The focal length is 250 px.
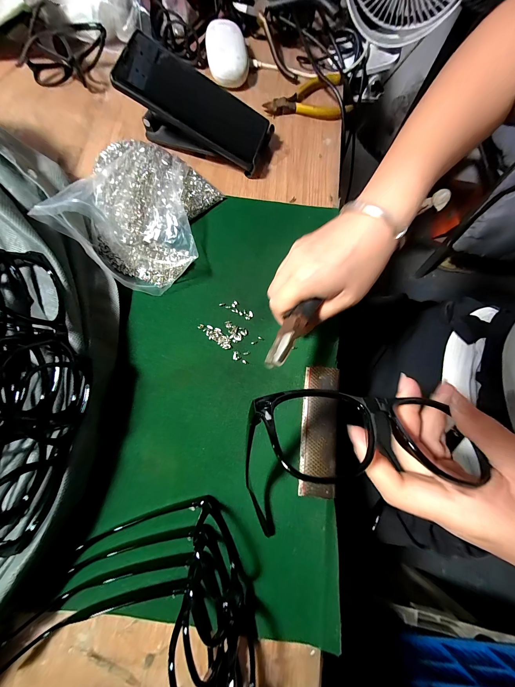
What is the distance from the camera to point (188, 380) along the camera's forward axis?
259 millimetres

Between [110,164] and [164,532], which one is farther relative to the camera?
[110,164]

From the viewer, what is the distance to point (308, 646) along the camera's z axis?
0.20 metres

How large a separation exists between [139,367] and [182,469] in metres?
0.11

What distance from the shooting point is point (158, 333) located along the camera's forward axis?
0.27 m

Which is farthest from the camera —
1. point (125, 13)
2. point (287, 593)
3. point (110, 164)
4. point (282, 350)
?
point (125, 13)

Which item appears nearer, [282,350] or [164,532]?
[282,350]

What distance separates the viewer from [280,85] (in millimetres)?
376

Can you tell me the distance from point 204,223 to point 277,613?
1.260 feet

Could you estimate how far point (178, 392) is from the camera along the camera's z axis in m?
0.26

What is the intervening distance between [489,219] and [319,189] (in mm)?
863

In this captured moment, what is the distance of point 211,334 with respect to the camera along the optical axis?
0.27 meters

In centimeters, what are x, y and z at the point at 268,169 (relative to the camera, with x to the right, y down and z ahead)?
(1.4, -22.4, 32.7)

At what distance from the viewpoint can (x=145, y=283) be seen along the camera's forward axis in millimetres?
281

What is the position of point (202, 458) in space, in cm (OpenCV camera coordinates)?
(-5.2, 10.8, 23.9)

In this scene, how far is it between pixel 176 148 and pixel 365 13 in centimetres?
34.9

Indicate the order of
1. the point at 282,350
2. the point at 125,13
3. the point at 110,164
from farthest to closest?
the point at 125,13
the point at 110,164
the point at 282,350

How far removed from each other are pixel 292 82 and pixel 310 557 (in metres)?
0.58

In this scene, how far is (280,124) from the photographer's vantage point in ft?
1.14

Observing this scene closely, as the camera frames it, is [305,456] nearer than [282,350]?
No

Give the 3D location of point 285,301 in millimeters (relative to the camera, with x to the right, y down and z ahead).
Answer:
(23, -34, 206)

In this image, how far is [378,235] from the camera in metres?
0.18

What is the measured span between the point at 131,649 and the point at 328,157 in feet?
1.79
